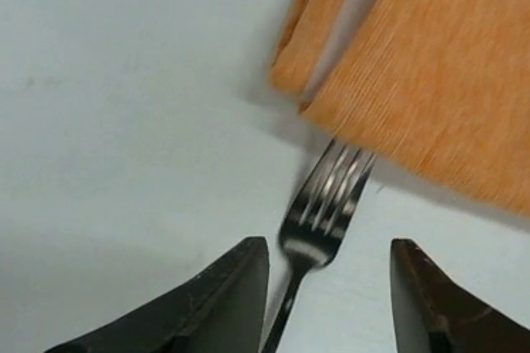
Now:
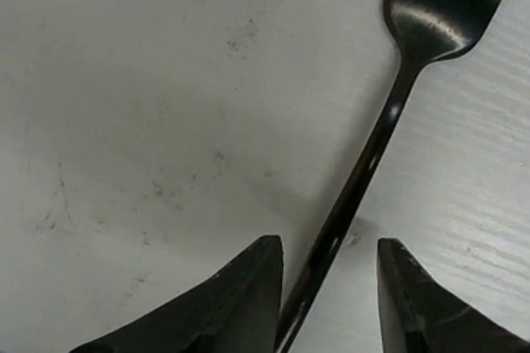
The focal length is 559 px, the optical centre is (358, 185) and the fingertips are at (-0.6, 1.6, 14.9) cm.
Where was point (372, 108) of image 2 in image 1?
[275, 303]
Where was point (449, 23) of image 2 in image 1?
[316, 249]
